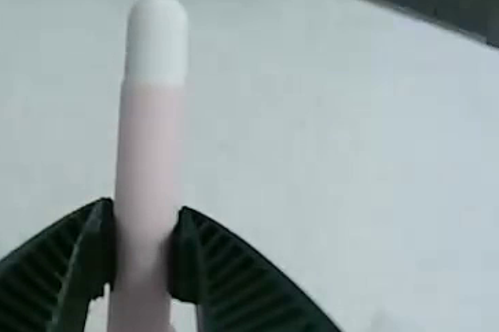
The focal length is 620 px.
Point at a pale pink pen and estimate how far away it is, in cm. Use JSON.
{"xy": [151, 104], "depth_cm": 12.3}
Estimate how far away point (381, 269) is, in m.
0.326
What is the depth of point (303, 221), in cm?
32.6
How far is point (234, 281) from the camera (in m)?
0.104
